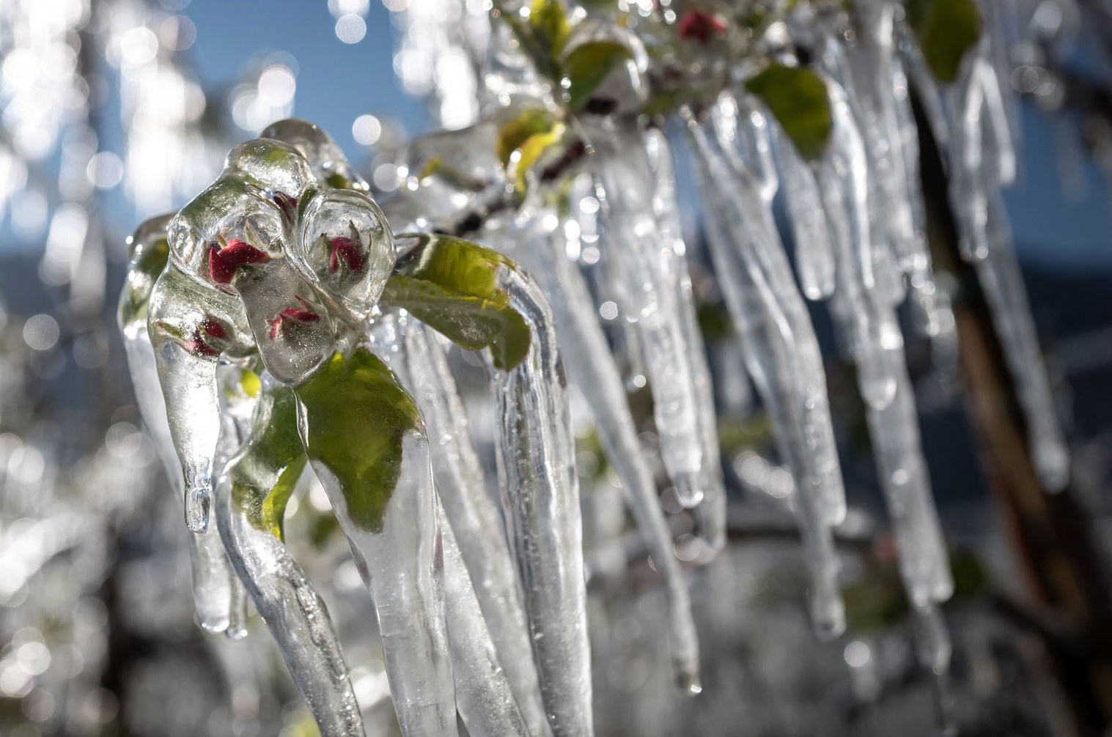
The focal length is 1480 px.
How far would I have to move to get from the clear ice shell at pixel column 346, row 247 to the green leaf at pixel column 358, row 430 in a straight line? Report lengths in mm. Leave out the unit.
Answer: 26
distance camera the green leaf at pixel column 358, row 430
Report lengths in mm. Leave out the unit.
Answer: 205
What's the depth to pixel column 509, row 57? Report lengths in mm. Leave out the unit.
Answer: 282
